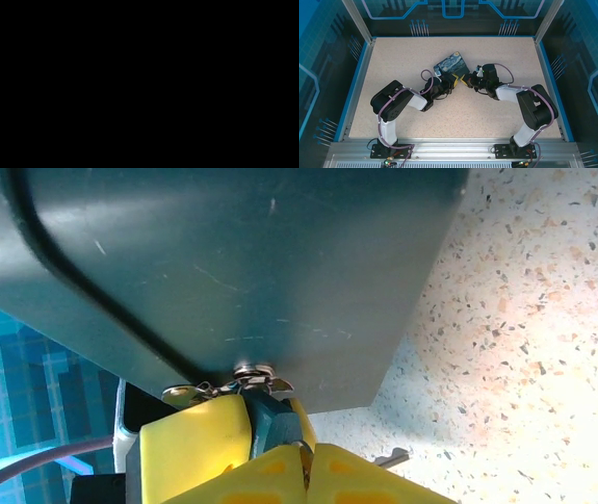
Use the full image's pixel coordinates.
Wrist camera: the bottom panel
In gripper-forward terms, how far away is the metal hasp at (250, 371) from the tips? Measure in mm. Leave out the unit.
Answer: 26
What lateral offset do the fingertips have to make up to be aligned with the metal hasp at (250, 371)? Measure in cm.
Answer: 1.6 left
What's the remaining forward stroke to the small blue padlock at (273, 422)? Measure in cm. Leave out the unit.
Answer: 1.1
